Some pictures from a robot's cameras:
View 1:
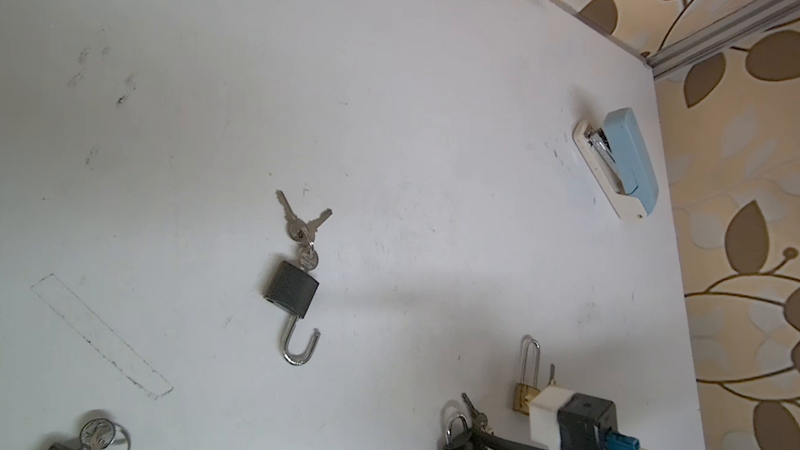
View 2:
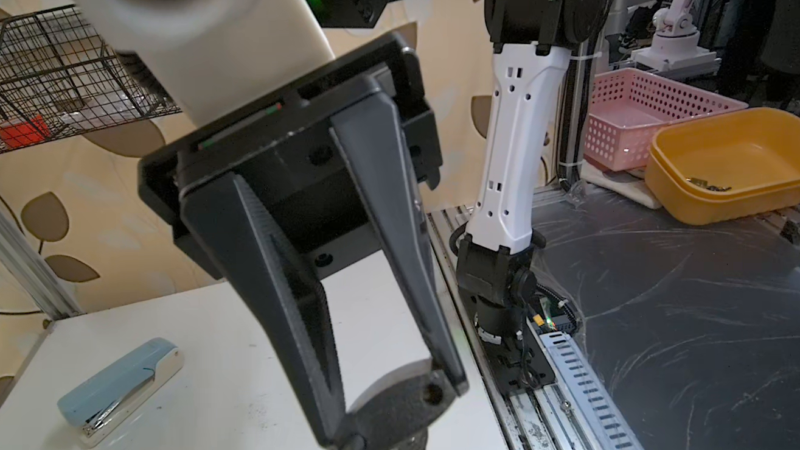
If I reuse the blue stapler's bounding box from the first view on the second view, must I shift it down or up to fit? down
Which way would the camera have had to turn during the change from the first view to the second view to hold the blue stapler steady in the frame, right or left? left
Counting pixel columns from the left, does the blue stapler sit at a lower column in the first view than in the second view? no
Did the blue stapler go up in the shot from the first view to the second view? no
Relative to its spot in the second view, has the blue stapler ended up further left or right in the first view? right
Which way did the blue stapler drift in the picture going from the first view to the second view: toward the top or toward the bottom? toward the bottom
